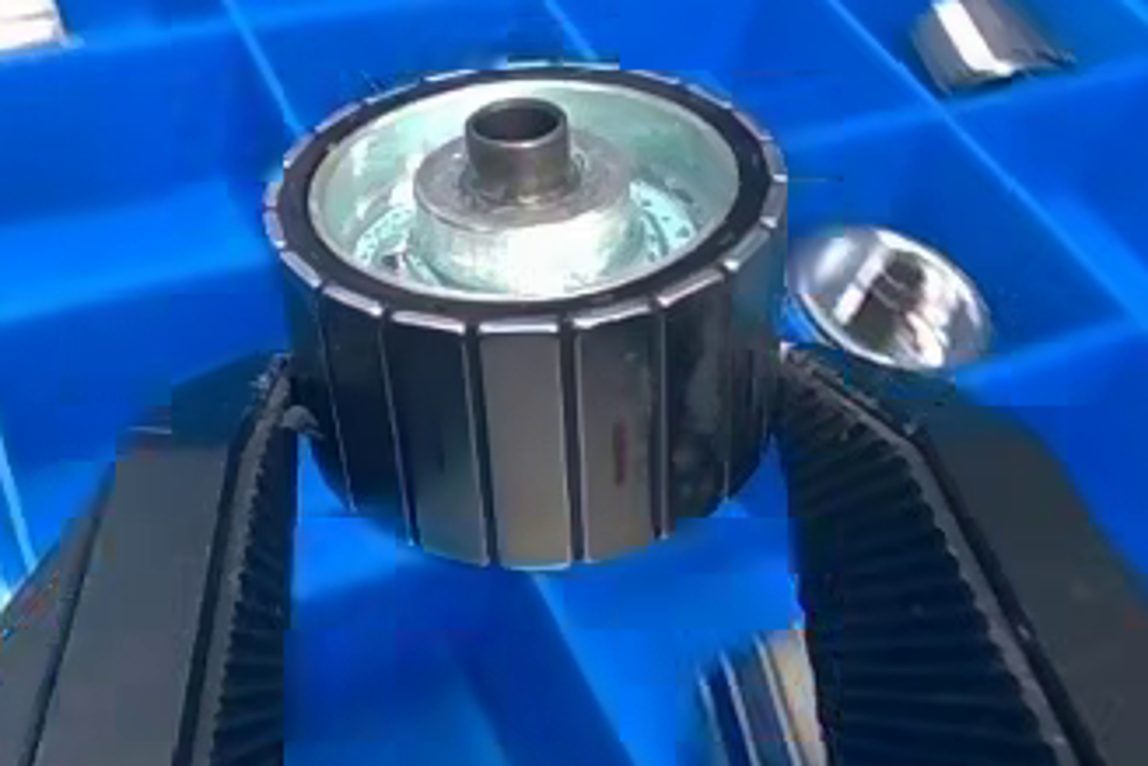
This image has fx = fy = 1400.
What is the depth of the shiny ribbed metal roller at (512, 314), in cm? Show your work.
Real size: about 3.2 cm
Endpoints: (292, 314), (775, 314)
Apparent size = 775 - 292 = 483 px
Depth = focal length * real size / apparent size = 1400 * 3.2 / 483 = 9.3 cm
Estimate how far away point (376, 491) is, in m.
0.094
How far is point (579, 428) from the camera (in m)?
0.086
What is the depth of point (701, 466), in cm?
9.2
